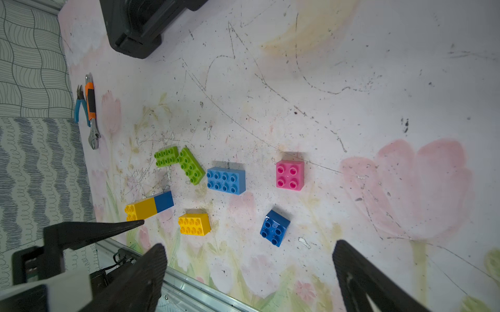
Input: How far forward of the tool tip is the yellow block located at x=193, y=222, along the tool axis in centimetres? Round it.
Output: 18 centimetres in the pointing direction.
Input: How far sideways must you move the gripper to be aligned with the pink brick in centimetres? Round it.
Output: Estimate: 5 centimetres right.
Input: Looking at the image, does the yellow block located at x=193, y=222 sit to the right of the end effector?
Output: no
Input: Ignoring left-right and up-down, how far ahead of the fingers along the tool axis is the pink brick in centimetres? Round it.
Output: Around 13 centimetres forward.
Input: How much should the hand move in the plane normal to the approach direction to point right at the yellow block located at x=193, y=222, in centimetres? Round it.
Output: Shift 10 centimetres left and 17 centimetres down.
